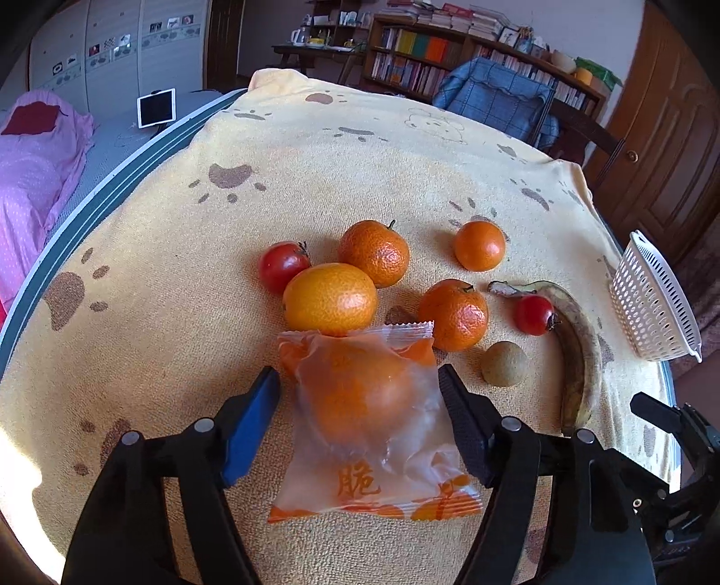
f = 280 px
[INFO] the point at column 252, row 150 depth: 0.231 m
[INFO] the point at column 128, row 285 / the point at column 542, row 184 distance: 0.497 m
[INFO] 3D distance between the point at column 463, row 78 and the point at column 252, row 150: 1.386 m
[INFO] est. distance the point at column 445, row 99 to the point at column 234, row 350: 1.539 m
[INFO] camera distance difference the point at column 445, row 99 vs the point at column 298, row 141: 0.876 m
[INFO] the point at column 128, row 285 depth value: 0.129 m
